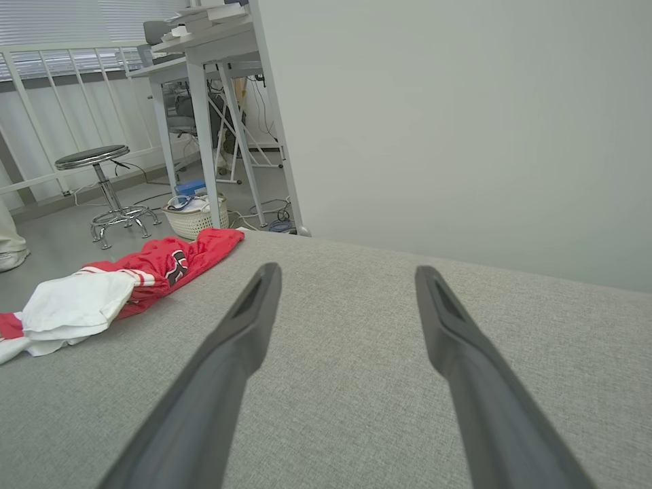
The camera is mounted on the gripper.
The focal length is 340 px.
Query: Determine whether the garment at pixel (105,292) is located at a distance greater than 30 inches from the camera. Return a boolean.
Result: False
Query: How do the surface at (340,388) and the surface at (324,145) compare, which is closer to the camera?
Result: surface at (340,388)
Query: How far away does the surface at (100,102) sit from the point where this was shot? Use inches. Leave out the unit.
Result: 103.0
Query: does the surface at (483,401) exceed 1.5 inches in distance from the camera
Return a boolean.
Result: True
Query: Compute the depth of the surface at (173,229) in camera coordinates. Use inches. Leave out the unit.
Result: 70.0
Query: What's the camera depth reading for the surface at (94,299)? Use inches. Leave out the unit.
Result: 15.0
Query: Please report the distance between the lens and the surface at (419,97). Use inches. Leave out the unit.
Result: 22.1
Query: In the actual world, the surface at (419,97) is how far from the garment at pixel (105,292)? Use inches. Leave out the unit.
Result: 21.3
